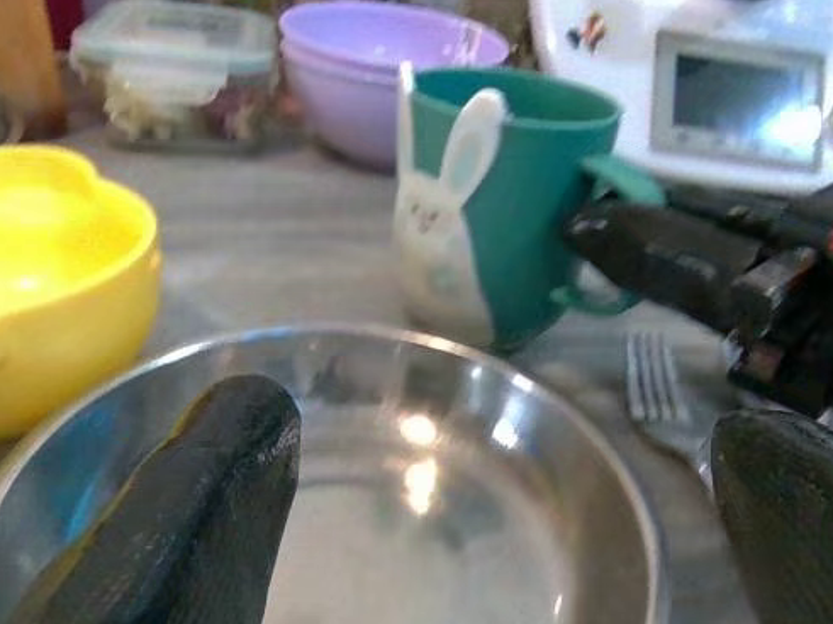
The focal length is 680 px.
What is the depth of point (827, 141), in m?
0.48
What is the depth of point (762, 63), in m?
0.48
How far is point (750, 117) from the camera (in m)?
0.47
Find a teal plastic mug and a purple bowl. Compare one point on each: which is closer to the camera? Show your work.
Teal plastic mug: at (506, 150), depth ≈ 22.1 cm
Purple bowl: at (350, 31), depth ≈ 47.1 cm
Comparison: 22.1 < 47.1
Answer: teal plastic mug
